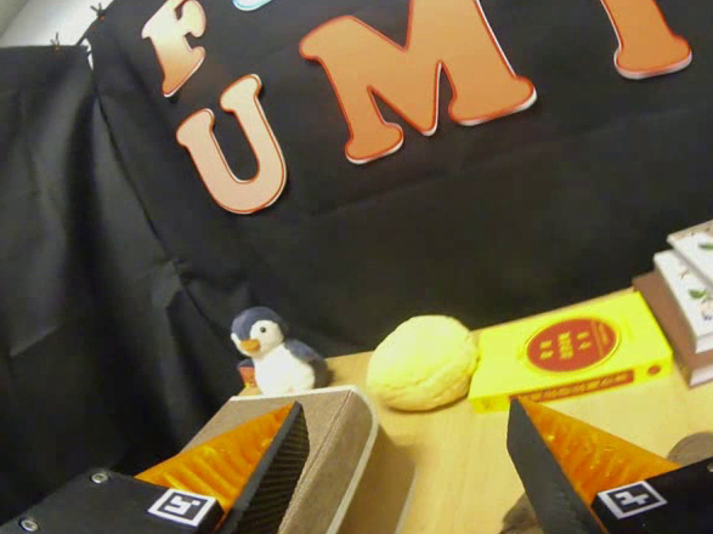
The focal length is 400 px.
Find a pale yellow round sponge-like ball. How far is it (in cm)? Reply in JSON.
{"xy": [425, 354], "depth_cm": 49.1}
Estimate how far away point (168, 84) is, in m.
0.802
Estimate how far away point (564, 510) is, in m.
0.074
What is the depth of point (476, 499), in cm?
32.8
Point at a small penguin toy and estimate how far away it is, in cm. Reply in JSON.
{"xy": [290, 367], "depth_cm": 61.5}
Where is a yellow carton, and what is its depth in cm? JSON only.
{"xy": [582, 348], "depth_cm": 46.5}
